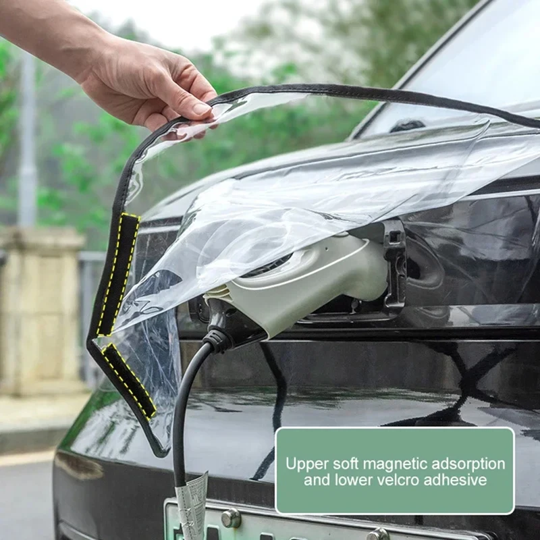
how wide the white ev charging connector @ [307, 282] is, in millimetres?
64 mm

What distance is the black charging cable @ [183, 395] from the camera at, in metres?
1.456 m

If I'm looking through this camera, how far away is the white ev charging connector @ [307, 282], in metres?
1.443 m

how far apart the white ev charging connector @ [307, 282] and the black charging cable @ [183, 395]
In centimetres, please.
17.6 cm

